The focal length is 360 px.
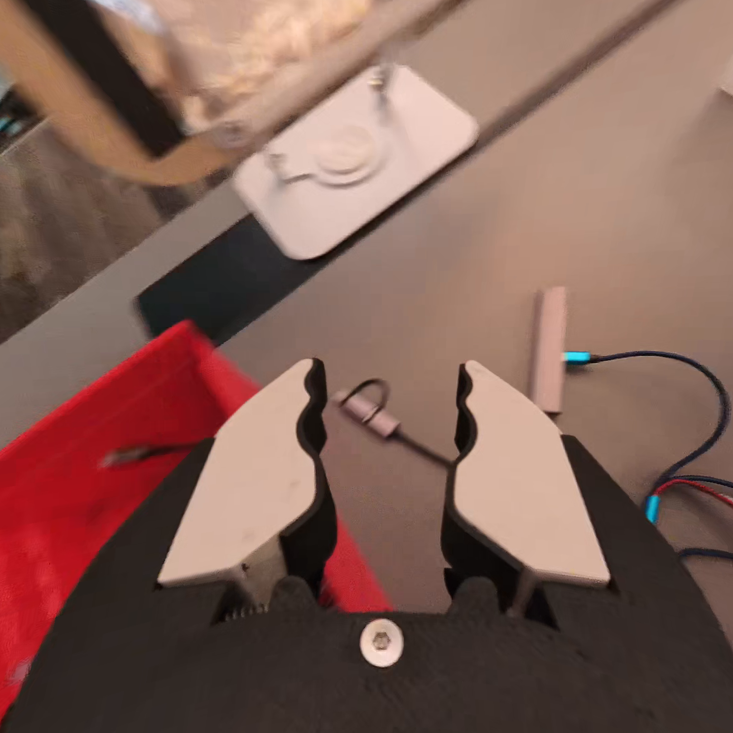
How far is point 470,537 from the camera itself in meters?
0.065

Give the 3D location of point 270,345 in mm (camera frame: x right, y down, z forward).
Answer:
(-87, -17, 350)

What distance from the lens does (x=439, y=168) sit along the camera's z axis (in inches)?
14.39

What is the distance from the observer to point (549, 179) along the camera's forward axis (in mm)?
328

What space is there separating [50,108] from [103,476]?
24.8 cm

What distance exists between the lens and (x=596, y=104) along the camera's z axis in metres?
0.340

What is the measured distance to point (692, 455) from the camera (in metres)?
0.216

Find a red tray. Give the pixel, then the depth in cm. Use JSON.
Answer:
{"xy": [76, 495], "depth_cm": 30.7}

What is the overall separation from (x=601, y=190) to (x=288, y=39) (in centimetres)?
26.4

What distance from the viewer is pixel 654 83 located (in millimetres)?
331

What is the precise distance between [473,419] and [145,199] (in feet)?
6.428

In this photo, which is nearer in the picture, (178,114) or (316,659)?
(316,659)

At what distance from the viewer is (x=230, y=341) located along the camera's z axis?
14.35 inches

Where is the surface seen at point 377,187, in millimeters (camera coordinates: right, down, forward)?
(14, -175, 374)

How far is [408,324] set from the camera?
12.56 inches

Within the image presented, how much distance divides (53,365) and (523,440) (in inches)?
19.45

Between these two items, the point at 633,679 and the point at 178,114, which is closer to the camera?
the point at 633,679

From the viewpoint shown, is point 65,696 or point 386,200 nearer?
point 65,696
